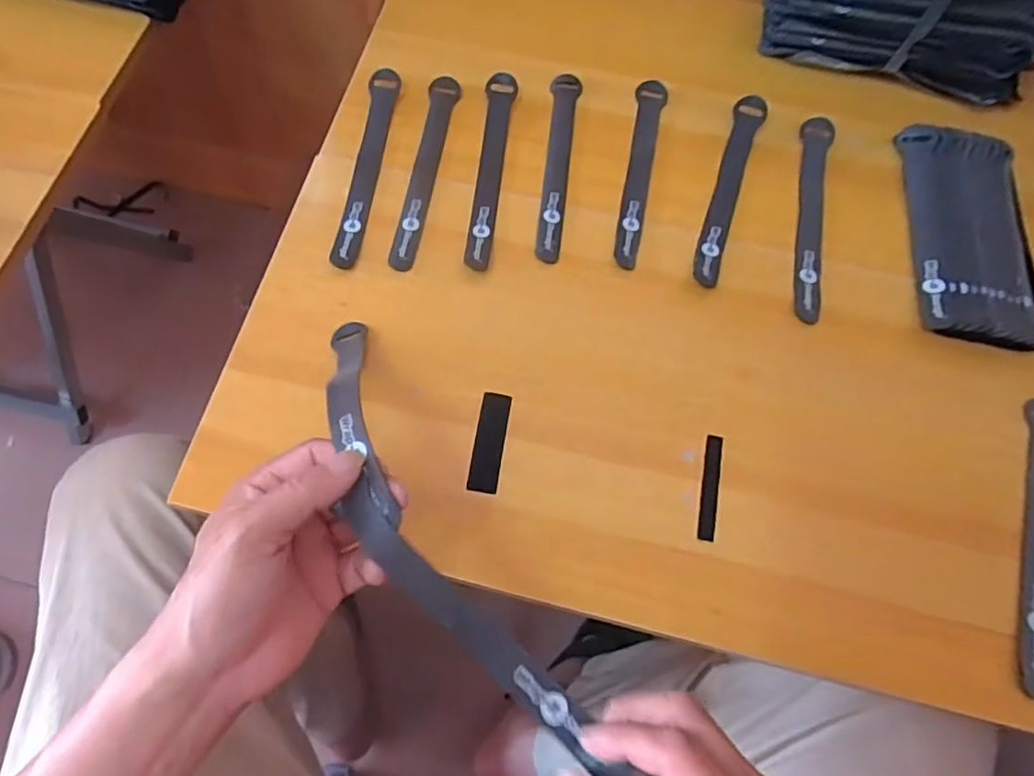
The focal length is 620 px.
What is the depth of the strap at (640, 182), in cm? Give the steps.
Endpoints: (653, 80), (628, 269)
True span ≈ 15.5 cm
Span in pixels = sqrt((653 - 628)^2 + (269 - 80)^2) = 191 px
Distance from the camera = focal length * true span / span in pixels = 620 * 15.5 / 191 = 50.3 cm
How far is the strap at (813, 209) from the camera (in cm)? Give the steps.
Endpoints: (818, 117), (809, 325)
True span ≈ 16.2 cm
Span in pixels = sqrt((818 - 809)^2 + (325 - 117)^2) = 208 px
Distance from the camera = focal length * true span / span in pixels = 620 * 16.2 / 208 = 48.3 cm
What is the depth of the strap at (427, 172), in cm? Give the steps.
Endpoints: (448, 76), (401, 271)
True span ≈ 16.1 cm
Span in pixels = sqrt((448 - 401)^2 + (271 - 76)^2) = 201 px
Distance from the camera = focal length * true span / span in pixels = 620 * 16.1 / 201 = 49.7 cm
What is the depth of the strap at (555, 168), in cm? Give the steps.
Endpoints: (567, 73), (549, 264)
True span ≈ 15.5 cm
Span in pixels = sqrt((567 - 549)^2 + (264 - 73)^2) = 192 px
Distance from the camera = focal length * true span / span in pixels = 620 * 15.5 / 192 = 50.1 cm
